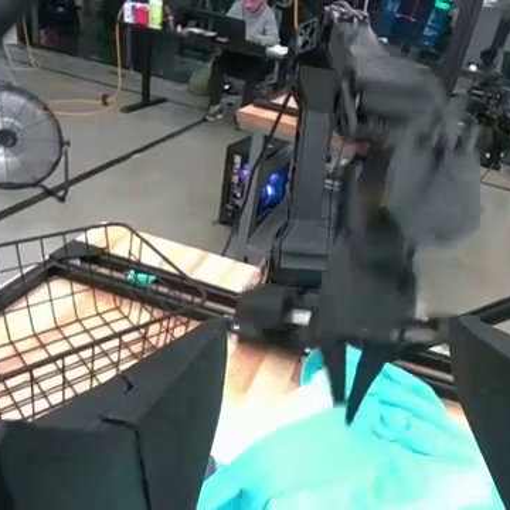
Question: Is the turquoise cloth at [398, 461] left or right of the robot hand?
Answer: right

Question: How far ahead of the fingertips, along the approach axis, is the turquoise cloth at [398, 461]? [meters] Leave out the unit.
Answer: 0.200

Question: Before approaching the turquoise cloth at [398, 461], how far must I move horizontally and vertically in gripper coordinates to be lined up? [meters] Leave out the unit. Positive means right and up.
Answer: [0.069, -0.228]

